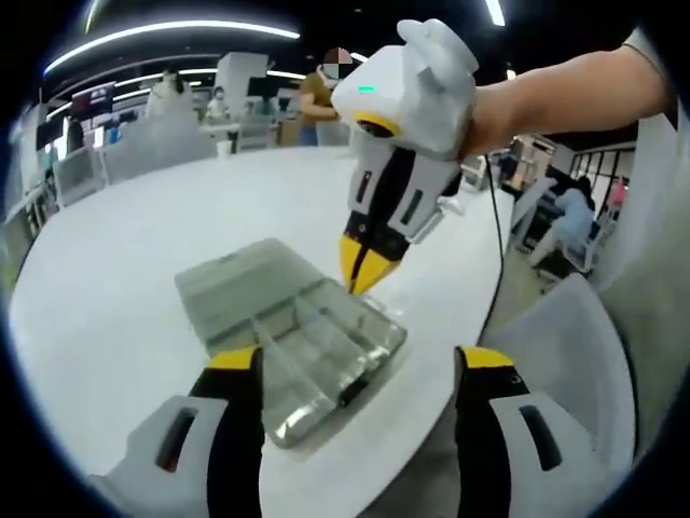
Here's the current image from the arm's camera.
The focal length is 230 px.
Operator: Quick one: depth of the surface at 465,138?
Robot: 13.7 cm
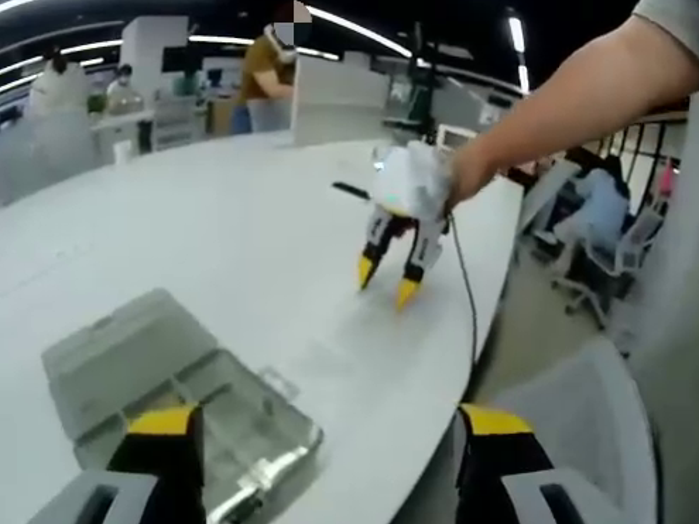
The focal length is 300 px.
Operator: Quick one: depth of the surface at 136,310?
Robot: 25.4 cm
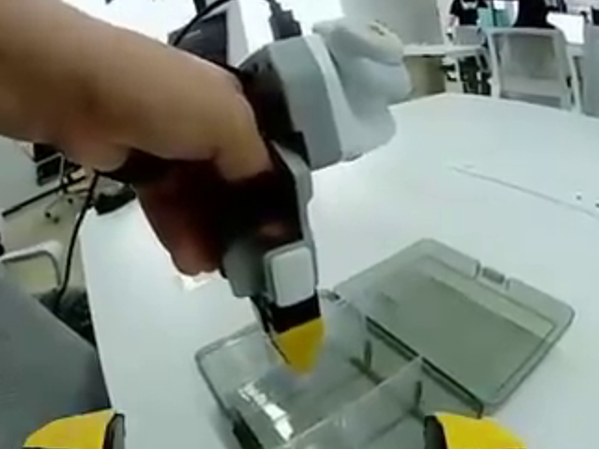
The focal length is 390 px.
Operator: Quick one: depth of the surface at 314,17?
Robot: 462.8 cm
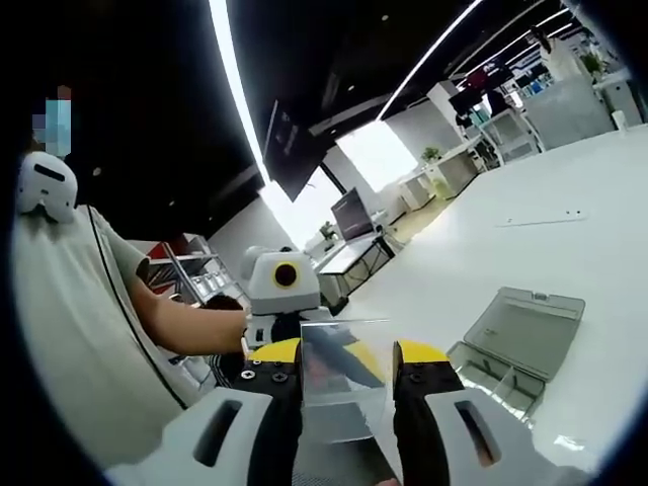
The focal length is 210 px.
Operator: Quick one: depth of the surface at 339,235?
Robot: 302.3 cm
